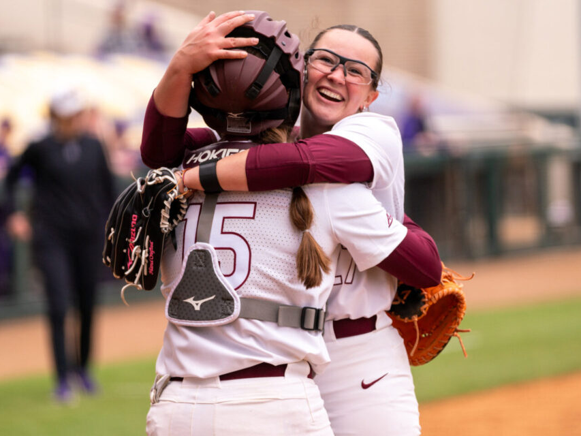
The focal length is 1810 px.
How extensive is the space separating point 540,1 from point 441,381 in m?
33.1

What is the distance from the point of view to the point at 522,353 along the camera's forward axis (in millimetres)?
15386

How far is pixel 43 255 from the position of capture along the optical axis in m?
12.6

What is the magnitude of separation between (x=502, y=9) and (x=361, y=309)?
133 ft

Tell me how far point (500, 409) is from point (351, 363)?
7.09m

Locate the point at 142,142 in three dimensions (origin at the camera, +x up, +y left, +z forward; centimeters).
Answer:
(19, 37, 451)

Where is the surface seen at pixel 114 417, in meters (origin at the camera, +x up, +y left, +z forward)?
(-1.23, 1.08, 11.14)

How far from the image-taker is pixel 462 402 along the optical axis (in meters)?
12.3

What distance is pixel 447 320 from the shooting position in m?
5.45

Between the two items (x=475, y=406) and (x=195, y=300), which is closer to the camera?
(x=195, y=300)

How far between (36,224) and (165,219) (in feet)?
28.8

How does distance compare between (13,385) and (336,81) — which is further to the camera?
(13,385)

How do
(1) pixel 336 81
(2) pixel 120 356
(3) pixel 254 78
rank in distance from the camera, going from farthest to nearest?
(2) pixel 120 356, (1) pixel 336 81, (3) pixel 254 78

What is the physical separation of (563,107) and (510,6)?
3073mm

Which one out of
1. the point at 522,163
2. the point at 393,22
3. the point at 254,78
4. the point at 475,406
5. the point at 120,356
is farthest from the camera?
the point at 393,22

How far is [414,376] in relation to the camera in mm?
14041

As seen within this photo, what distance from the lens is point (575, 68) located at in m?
45.4

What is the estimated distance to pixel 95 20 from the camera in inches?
1241

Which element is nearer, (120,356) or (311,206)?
(311,206)

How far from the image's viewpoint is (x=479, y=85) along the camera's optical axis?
44758 millimetres

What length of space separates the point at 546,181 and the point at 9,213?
15.8 meters

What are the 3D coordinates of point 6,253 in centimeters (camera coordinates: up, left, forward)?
(-35, 282, 1800)

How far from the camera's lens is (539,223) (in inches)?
1104
